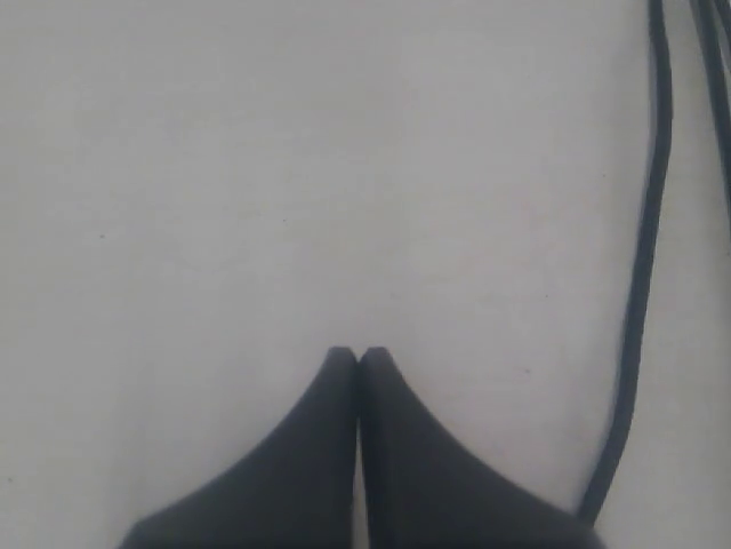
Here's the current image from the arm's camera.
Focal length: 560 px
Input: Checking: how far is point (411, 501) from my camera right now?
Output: Point (411, 501) is at a depth of 6.3 cm.
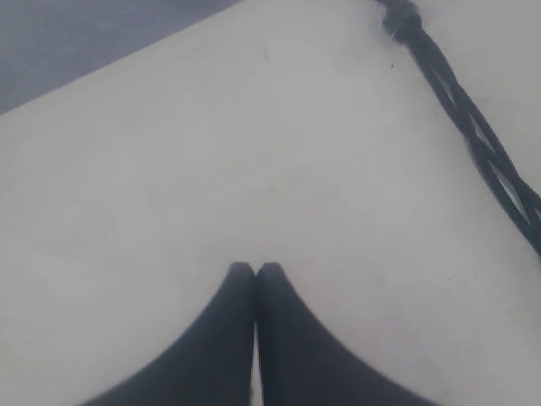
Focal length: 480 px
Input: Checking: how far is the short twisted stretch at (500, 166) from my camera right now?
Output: The short twisted stretch at (500, 166) is at a depth of 34.7 cm.
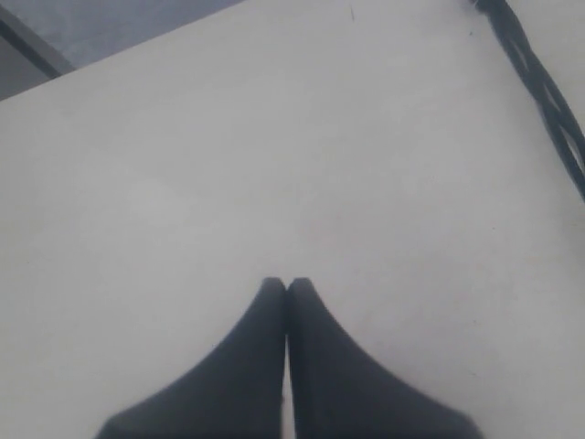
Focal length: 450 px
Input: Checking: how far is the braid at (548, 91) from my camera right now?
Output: The braid at (548, 91) is at a depth of 36.7 cm.
